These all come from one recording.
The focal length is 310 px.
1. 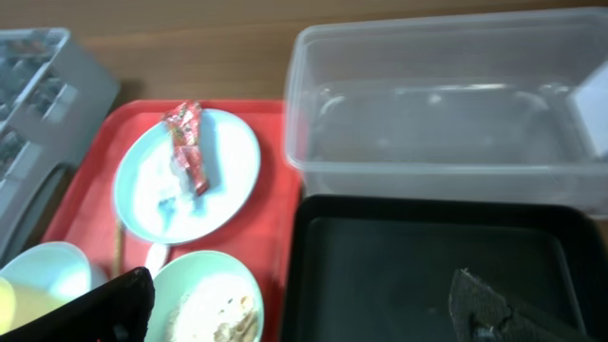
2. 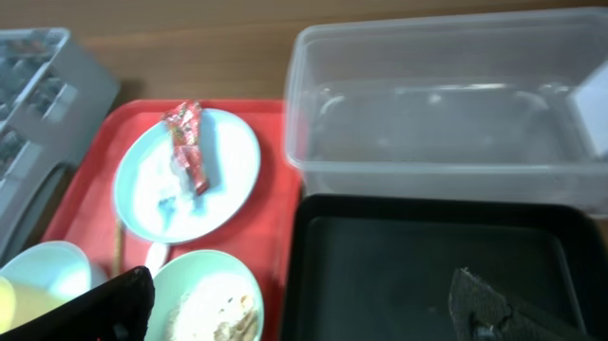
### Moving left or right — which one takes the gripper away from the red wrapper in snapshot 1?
Right

